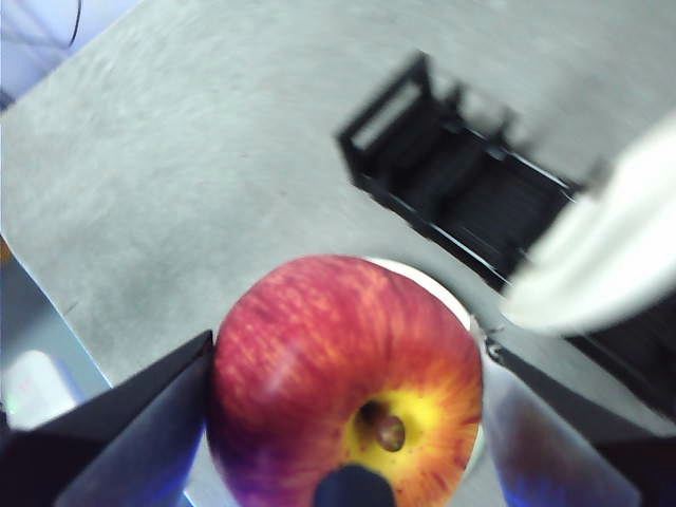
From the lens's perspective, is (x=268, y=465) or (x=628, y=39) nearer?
(x=268, y=465)

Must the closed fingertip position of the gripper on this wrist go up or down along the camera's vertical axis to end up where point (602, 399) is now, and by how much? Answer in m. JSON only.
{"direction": "down", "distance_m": 0.088}

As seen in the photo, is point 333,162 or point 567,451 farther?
point 333,162

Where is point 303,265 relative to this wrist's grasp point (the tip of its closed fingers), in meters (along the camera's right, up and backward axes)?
(-0.011, 0.022, 0.011)

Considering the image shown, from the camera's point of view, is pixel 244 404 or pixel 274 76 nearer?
pixel 244 404

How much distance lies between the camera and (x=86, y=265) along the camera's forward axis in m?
0.513

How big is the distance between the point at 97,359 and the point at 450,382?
443mm

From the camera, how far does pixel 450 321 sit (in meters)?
0.121

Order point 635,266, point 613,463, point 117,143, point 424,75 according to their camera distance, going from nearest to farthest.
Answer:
point 613,463, point 635,266, point 424,75, point 117,143

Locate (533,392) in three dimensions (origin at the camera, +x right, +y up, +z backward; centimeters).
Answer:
(3.9, -3.0, -10.0)

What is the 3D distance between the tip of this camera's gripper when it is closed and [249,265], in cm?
35.5

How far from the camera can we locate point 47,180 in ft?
1.900

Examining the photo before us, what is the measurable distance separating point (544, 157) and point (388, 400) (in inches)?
16.30

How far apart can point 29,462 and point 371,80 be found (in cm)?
53.3

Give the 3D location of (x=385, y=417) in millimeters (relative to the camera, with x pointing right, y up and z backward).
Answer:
(9, -40, -114)

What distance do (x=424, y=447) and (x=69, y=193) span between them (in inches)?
22.69

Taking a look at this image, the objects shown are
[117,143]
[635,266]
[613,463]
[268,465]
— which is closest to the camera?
[613,463]

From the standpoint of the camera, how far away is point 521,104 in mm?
492

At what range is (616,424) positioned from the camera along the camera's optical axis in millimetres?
86

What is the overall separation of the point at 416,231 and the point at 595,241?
199 mm

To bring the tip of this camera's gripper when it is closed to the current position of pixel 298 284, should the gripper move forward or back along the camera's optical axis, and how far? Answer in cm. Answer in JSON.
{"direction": "back", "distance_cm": 1.9}

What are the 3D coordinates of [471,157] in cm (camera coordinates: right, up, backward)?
(11.9, 8.9, -45.2)

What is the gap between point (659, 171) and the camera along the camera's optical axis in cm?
25.3

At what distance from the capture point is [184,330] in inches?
18.08

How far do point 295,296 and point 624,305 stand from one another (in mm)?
206

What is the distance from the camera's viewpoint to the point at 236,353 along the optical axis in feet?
0.356

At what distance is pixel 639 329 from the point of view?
1.233 feet
